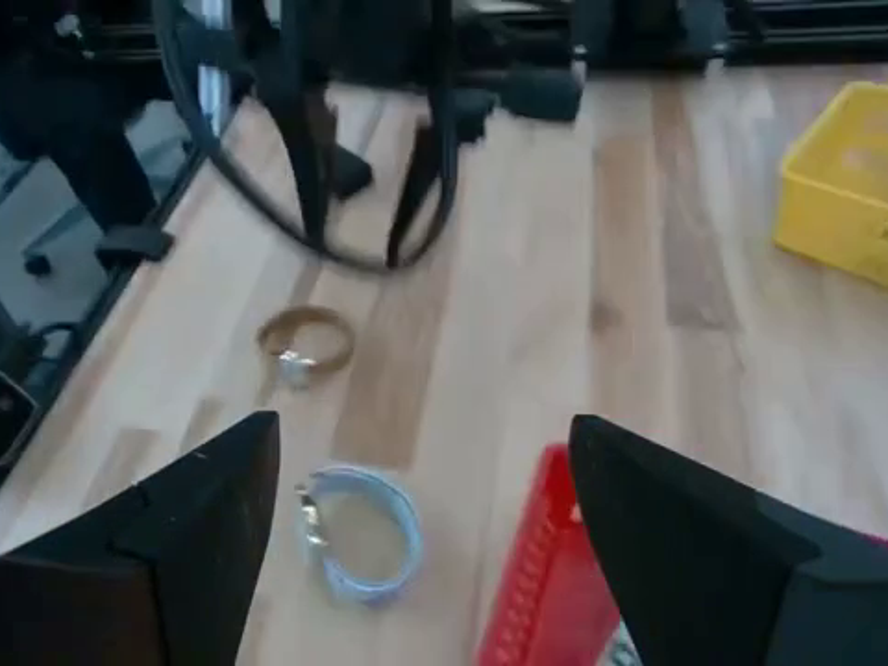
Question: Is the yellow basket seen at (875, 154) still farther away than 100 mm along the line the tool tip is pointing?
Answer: yes

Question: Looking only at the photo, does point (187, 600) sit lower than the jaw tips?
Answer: Yes.

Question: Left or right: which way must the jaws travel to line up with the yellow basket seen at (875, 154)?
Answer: Should be right.

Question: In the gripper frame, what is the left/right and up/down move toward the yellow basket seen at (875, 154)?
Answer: It's 314 mm to the right and 32 mm up in the gripper's frame.

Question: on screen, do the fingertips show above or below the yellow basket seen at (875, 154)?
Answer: The fingertips appear below the yellow basket seen at (875, 154) in the camera image.

